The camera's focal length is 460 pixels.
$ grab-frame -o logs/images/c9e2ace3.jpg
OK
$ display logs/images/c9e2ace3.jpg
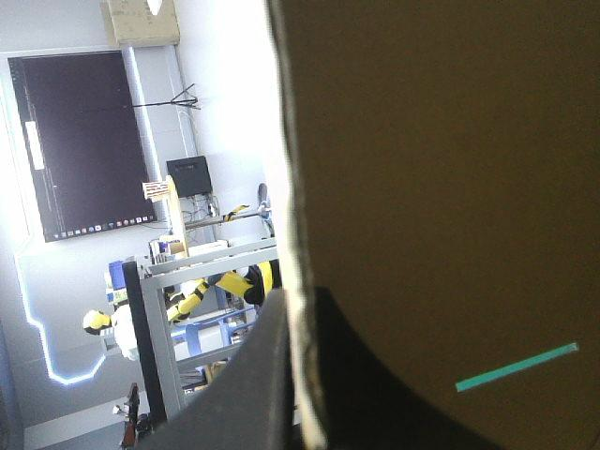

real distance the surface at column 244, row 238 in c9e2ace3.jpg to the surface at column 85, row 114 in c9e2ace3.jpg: 8 ft
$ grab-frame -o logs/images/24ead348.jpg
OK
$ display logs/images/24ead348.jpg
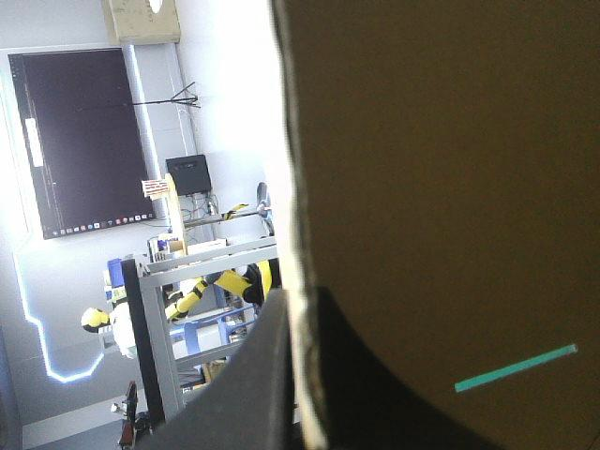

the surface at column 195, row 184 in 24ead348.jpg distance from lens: 20 ft
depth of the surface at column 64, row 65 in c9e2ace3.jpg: 18 ft
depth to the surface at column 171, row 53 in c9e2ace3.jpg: 20 ft
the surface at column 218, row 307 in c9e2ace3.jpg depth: 20 ft
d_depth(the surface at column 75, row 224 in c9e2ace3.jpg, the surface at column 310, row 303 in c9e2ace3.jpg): 18 ft
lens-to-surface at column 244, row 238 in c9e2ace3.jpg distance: 20 ft
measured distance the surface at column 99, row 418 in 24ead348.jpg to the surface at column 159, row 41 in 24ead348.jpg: 15 ft
